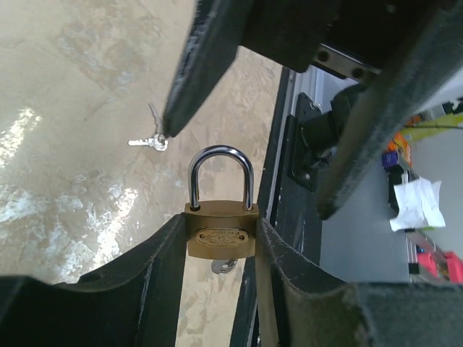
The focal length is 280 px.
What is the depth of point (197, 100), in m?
0.115
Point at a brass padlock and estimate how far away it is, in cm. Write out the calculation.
Pixel: (221, 225)
Edge pixels: (189, 202), (252, 202)
Size in pixels = 252 - 189 = 63 px
Real size ≈ 3.0 cm
Distance = focal length · real size / size in pixels = 280 · 3.0 / 63 = 13.3 cm
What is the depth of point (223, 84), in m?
0.417
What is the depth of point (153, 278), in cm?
8.2
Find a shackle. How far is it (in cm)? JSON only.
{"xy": [221, 150], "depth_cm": 12.4}
